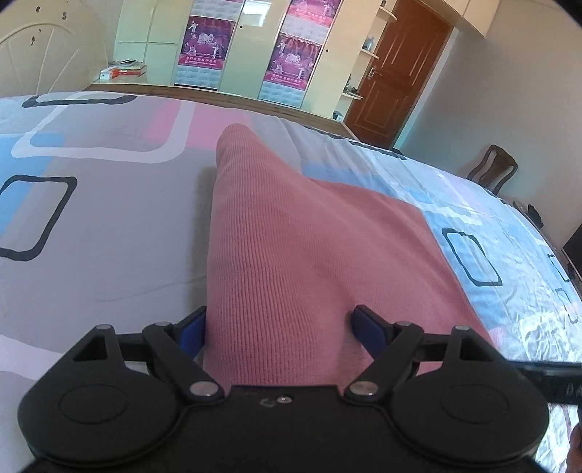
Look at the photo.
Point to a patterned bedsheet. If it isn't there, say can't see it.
(102,226)
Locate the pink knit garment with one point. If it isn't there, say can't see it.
(298,247)
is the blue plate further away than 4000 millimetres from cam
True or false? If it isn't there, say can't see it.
can't see it
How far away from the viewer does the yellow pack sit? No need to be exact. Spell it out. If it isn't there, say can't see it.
can't see it
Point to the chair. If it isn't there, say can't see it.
(494,168)
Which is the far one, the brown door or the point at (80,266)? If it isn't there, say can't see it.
The brown door
